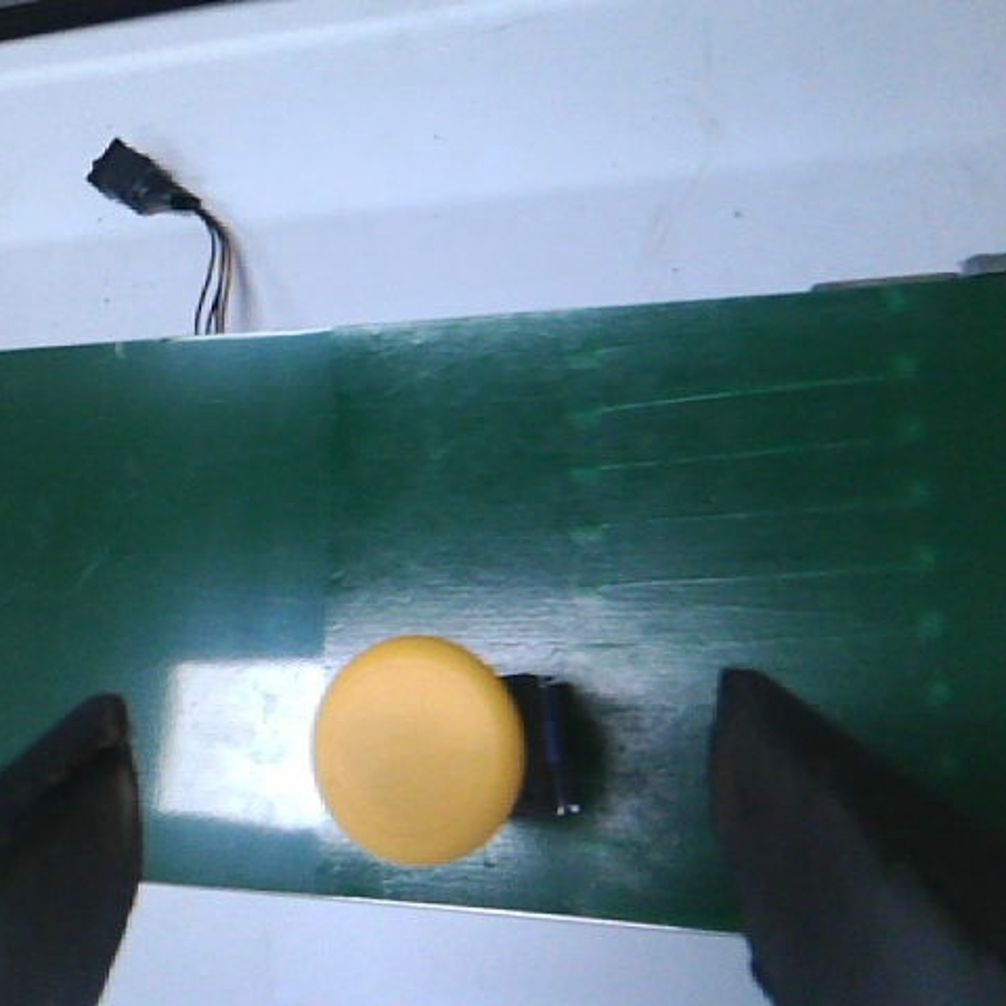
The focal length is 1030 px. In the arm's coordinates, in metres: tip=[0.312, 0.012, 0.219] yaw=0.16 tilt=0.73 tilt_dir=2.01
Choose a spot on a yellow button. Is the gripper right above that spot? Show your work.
Yellow button: pixel (420, 732)
Spot straight below the gripper: (570, 801)
Gap right in the image ≈ -0.019 m
Gap up in the image ≈ 0.009 m
Image right, in the arm's axes = (cos(yaw), sin(yaw)) = (cos(0.16), sin(0.16)) = (0.987, 0.159)
Image up, in the arm's axes = (-sin(yaw), cos(yaw)) = (-0.159, 0.987)
Move = gap right * image right + gap up * image up = -0.019 * (0.987, 0.159) + 0.009 * (-0.159, 0.987) = (-0.020, 0.006) m
New position = tip + move = (0.312, 0.012) + (-0.020, 0.006) = (0.292, 0.018) m
Distance to move = sqrt((-0.020)^2 + 0.006^2) = 0.021 m
Lined up (within 0.02 m)? 0.021 >= 0.02, so no
